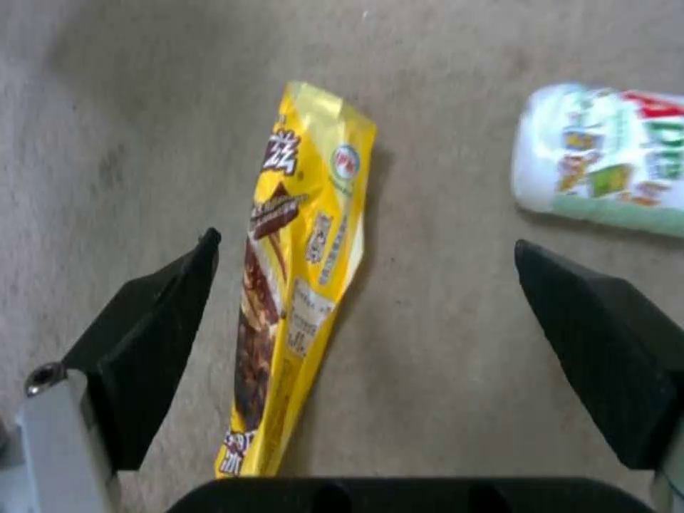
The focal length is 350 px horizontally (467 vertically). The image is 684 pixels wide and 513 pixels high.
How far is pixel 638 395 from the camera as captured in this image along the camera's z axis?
7.4 cm

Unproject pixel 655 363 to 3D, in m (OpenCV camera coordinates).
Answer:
(0.064, 0.016, 0.070)

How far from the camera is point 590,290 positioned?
8.7cm

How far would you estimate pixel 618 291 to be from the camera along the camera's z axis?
0.286 feet

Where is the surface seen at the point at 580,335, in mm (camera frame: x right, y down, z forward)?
(63, 16, 91)

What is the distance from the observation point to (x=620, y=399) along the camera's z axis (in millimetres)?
79

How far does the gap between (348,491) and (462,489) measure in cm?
1.7

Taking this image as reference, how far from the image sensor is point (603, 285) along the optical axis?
89 mm

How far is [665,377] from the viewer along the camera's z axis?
6.8cm

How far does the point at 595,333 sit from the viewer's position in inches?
3.36

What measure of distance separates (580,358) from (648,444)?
0.021 meters

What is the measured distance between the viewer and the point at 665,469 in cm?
7.1

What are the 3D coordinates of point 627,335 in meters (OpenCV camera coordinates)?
(0.064, 0.013, 0.076)

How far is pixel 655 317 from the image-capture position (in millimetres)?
80
